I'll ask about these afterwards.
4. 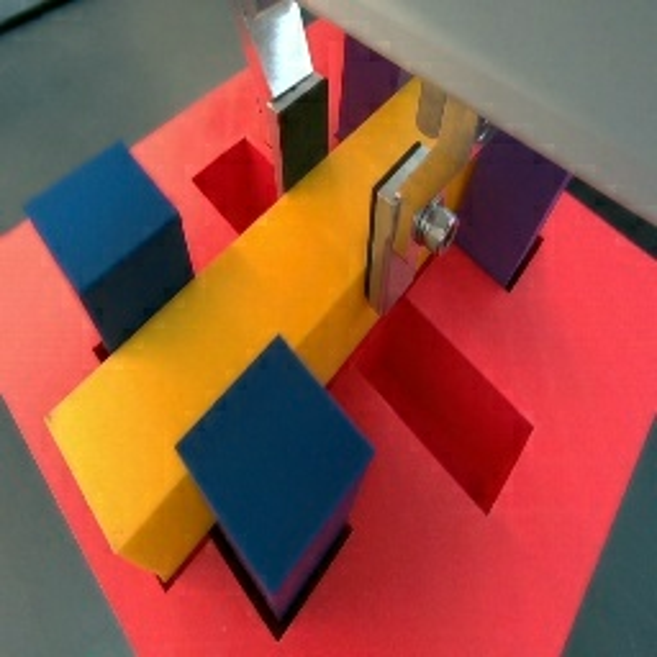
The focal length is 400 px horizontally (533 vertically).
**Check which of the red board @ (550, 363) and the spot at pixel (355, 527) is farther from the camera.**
the red board @ (550, 363)

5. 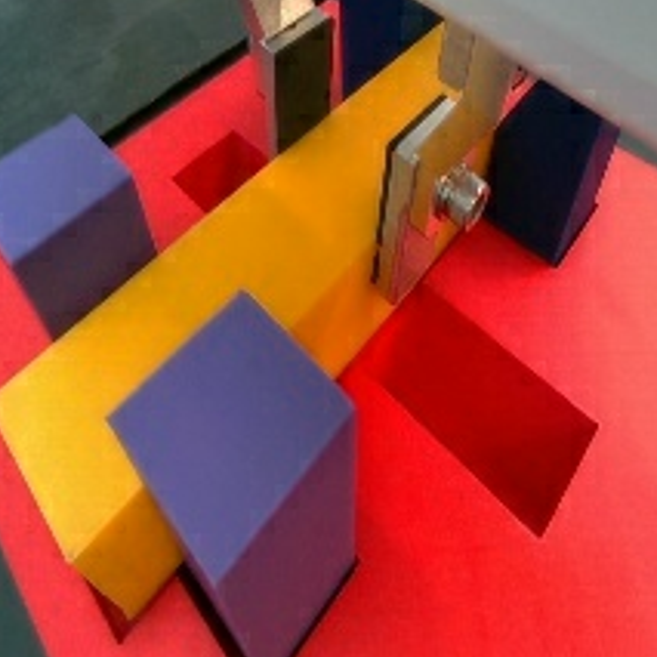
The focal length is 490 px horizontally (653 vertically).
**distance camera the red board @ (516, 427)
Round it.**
16 cm

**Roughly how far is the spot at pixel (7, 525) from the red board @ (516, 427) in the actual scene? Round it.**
15 cm

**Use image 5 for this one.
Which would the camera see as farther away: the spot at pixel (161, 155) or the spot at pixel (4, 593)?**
the spot at pixel (161, 155)

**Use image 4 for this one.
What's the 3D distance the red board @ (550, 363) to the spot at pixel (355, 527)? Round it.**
9 cm

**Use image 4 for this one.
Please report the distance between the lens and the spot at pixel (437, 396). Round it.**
18 cm

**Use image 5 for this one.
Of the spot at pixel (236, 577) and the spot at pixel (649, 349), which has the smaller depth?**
the spot at pixel (236, 577)

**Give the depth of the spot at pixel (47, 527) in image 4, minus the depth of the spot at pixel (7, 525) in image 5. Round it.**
5 cm

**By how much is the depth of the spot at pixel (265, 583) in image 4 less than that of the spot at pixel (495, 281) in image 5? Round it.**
9 cm

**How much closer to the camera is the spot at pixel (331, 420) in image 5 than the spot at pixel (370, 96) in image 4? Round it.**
10 cm

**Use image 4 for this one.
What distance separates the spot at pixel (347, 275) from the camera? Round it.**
13 cm

